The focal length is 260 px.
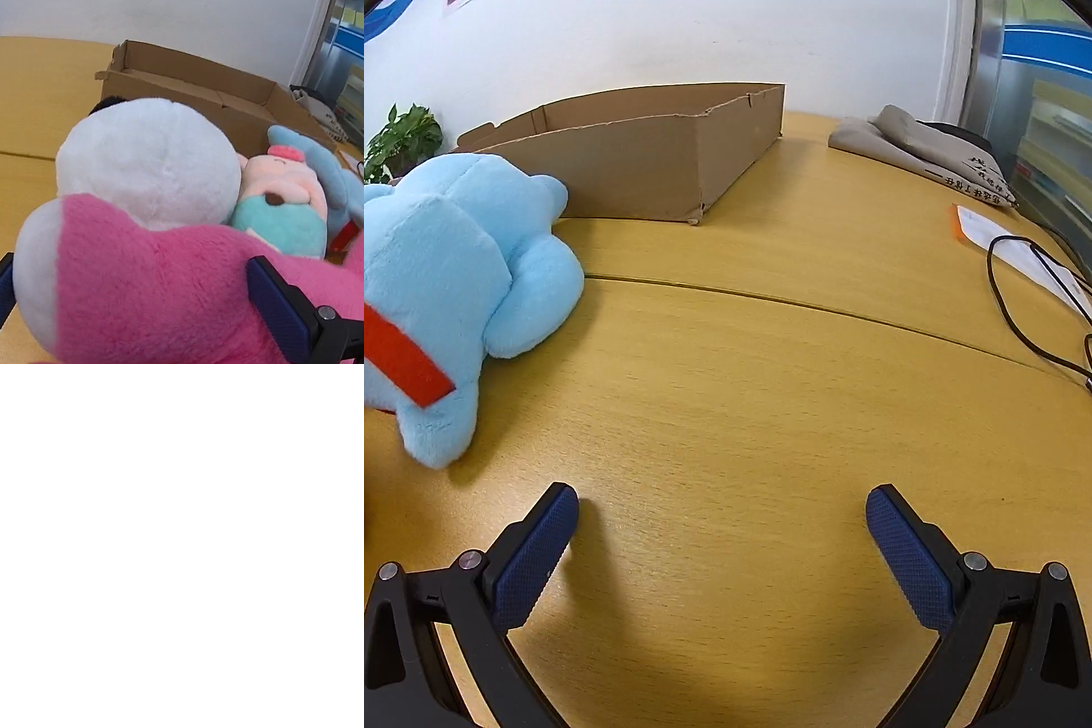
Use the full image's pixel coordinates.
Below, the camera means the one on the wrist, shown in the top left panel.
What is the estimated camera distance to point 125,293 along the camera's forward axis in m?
0.091

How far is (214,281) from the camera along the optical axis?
11.0cm

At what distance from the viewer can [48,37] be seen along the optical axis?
77.7 centimetres

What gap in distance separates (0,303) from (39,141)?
0.274m

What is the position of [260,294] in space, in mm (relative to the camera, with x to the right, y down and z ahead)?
(35, 47, 100)

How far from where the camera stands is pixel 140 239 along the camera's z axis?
0.348ft

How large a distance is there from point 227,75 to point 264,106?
0.141 m

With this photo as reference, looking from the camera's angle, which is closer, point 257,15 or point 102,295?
point 102,295

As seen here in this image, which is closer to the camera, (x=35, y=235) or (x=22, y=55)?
(x=35, y=235)

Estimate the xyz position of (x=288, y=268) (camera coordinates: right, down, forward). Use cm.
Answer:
(6.0, 4.7, 13.0)

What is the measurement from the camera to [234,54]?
98.2cm

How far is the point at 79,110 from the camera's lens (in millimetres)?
385

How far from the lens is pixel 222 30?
90.9cm

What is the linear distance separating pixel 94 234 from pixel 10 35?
3.488 ft

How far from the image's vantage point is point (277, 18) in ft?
2.933

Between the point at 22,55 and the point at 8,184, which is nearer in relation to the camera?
the point at 8,184

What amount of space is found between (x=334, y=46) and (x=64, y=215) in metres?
1.319
